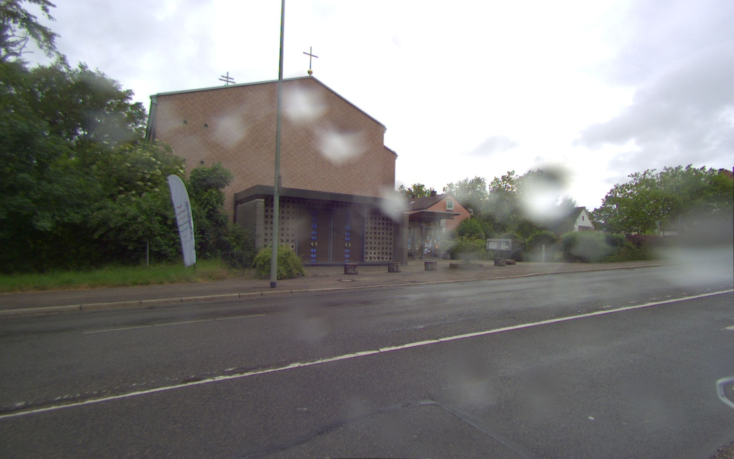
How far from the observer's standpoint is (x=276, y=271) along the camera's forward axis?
13747mm

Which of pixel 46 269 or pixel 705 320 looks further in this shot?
pixel 46 269

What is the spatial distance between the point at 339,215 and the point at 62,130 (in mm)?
36017

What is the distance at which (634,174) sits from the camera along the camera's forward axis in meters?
55.9

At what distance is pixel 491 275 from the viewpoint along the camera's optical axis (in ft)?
50.5

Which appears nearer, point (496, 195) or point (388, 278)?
point (388, 278)

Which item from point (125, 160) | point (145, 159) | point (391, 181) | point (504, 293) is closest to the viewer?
point (504, 293)

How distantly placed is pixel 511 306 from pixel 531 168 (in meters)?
71.0

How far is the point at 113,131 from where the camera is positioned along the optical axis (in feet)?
147

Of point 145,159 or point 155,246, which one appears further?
point 145,159

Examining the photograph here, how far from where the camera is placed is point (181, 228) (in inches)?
528

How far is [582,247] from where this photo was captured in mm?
24842

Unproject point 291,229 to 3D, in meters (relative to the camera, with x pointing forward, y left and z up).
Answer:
(20.87, 4.33, 0.16)

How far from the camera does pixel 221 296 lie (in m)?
10.2

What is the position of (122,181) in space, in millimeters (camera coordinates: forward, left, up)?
(16064, 10552, 2095)

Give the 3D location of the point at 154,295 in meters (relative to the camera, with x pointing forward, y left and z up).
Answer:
(9.70, 5.54, -1.56)

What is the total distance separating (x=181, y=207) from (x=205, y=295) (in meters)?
4.80

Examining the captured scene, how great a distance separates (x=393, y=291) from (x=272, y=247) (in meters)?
3.98

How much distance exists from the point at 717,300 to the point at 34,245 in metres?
21.4

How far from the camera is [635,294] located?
9239 millimetres

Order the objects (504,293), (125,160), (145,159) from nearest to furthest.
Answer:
(504,293), (125,160), (145,159)

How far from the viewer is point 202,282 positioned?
39.6 ft

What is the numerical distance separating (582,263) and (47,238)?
25723mm
